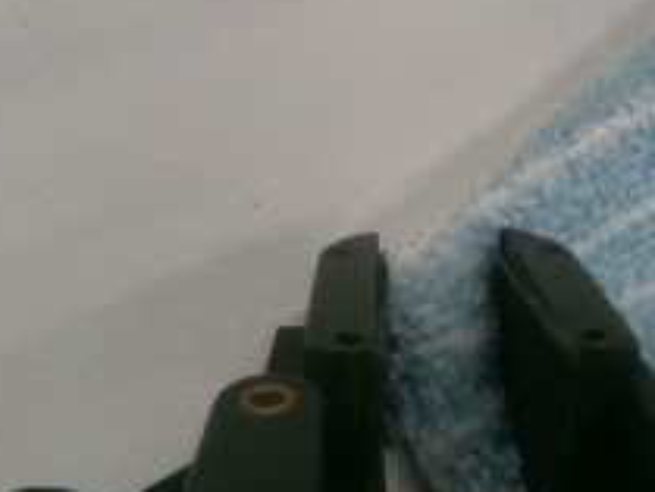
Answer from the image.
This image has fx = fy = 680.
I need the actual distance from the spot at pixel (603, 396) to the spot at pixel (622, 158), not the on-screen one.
~54 mm
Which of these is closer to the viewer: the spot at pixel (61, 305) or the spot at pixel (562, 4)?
The spot at pixel (61, 305)
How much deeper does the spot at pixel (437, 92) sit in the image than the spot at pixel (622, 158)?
~26 mm
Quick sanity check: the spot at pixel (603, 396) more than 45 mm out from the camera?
Yes
